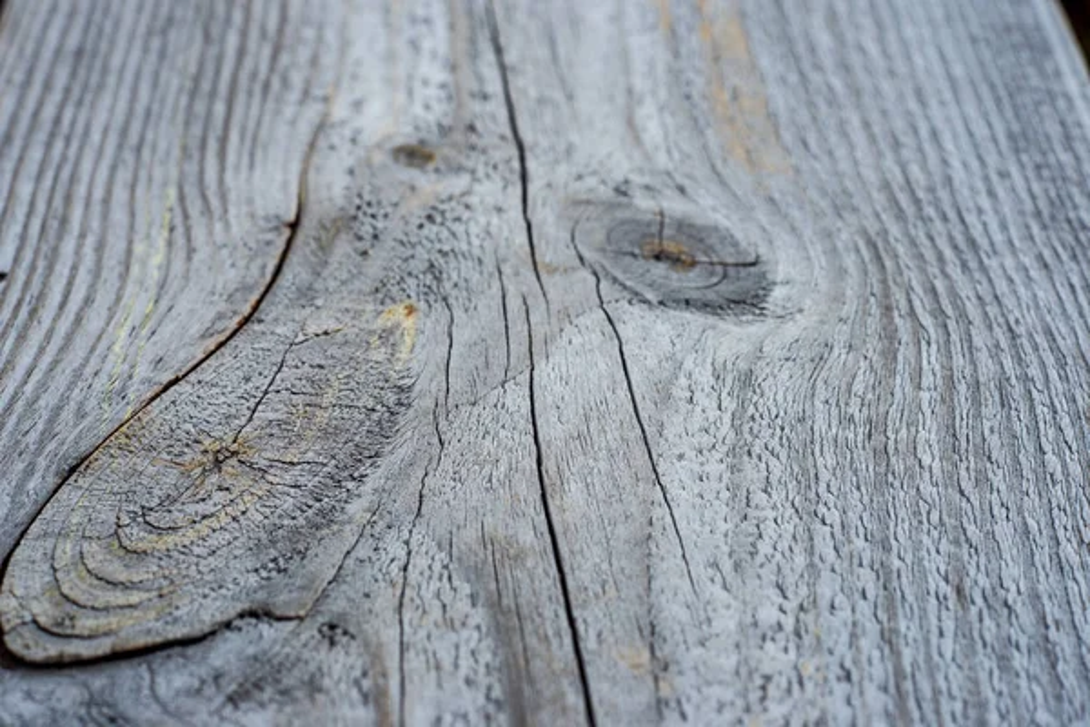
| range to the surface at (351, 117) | 0.290m |
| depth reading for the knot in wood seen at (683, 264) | 0.264m |
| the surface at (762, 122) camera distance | 0.289m |
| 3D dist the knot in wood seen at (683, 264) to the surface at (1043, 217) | 0.061m |
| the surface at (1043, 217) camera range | 0.271m |
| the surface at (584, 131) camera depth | 0.288m |
